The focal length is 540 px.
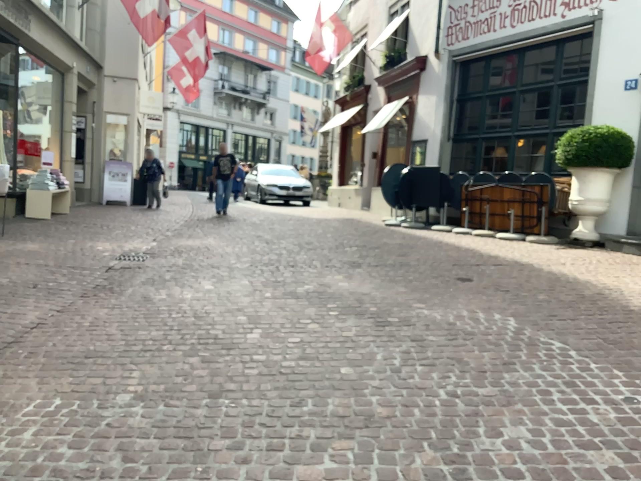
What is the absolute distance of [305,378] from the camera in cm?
310

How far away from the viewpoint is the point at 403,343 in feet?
12.0

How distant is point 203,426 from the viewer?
2.57m

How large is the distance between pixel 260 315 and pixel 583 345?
233cm

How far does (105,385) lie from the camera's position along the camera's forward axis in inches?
119

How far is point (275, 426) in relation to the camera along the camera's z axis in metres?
2.56

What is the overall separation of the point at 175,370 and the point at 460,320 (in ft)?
7.17

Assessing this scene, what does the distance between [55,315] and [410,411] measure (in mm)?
2972

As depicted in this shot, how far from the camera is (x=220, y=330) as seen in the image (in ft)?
12.8

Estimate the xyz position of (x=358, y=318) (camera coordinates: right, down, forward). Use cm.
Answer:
(33, 61, 422)

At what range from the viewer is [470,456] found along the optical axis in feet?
7.60

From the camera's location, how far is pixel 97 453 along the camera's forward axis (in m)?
2.34

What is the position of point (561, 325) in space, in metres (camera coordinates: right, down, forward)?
(1.85, 0.64, 4.05)

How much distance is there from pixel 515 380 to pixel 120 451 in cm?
211

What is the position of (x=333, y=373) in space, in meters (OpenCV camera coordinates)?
(0.10, 0.78, 3.17)

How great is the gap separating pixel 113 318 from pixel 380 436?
8.33ft

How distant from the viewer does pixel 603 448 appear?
7.80 ft
